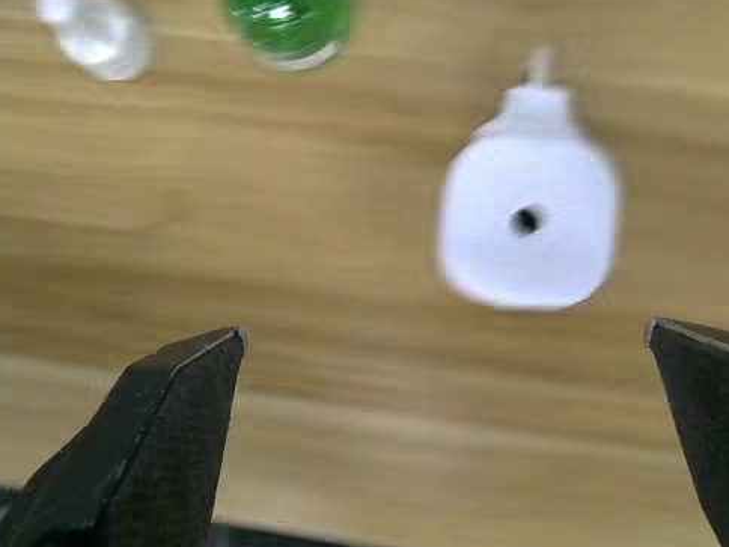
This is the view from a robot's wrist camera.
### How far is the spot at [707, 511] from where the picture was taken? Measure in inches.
3.2 inches

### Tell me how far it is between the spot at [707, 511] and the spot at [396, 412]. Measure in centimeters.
14.5 centimeters

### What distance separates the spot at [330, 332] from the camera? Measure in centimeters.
22.3 centimeters

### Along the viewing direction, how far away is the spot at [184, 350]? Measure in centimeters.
8.9 centimeters

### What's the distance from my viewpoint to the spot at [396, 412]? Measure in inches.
8.7 inches

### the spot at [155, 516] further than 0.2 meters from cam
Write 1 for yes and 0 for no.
0

